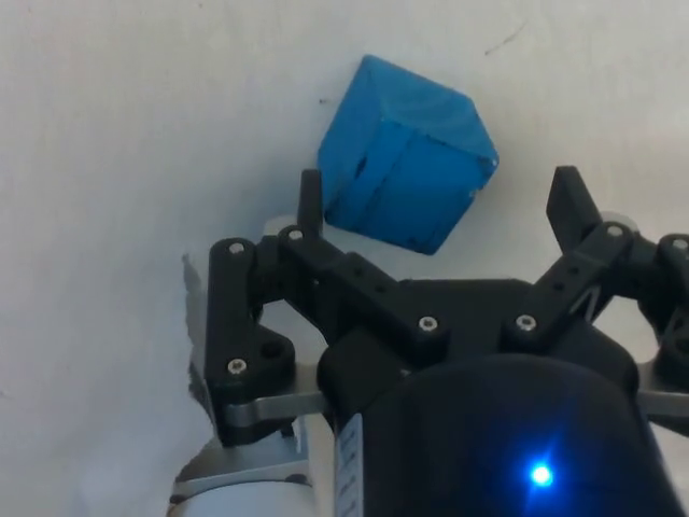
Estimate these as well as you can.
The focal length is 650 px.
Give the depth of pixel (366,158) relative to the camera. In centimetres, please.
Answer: approx. 23.2 centimetres
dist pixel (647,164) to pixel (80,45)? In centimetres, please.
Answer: approx. 24.6 centimetres
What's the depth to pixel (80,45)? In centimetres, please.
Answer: approx. 24.6 centimetres
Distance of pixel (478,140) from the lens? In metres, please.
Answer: approx. 0.244 metres
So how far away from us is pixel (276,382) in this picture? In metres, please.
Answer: approx. 0.148 metres
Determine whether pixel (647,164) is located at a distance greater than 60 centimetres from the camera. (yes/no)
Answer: no
